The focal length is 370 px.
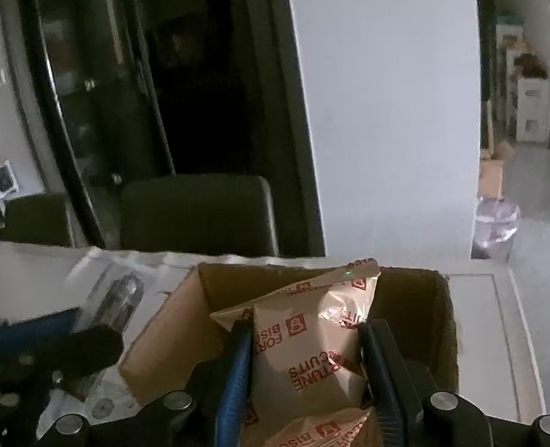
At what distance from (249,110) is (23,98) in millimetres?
1287

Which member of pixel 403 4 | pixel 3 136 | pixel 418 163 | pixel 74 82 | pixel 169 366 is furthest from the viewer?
pixel 3 136

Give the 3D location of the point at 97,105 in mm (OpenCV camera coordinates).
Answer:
(-884, -575, 1631)

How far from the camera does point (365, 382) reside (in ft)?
0.305

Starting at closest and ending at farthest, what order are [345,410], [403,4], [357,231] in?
1. [345,410]
2. [403,4]
3. [357,231]

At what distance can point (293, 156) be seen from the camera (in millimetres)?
1437

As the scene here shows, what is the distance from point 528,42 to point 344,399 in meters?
3.977

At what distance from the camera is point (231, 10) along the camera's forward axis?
1316 millimetres

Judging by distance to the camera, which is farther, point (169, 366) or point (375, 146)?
point (375, 146)

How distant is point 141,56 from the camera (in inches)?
55.92

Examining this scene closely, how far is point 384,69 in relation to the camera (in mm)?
1088

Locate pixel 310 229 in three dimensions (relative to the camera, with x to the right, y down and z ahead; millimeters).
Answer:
(142, 23, 1497)

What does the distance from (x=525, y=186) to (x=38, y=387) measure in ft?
8.771

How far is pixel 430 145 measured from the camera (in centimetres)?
116.8

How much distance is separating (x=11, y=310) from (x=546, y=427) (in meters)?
0.830

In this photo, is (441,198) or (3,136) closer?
(441,198)

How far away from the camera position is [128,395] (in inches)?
15.92

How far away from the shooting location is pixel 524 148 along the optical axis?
8.594 ft

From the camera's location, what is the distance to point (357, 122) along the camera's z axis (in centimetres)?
120.7

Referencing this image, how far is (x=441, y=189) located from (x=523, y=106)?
2.236 meters

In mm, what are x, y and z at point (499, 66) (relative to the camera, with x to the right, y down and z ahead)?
(2121, -1541, 2897)

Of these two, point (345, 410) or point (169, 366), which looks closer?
point (345, 410)

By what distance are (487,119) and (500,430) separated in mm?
1759
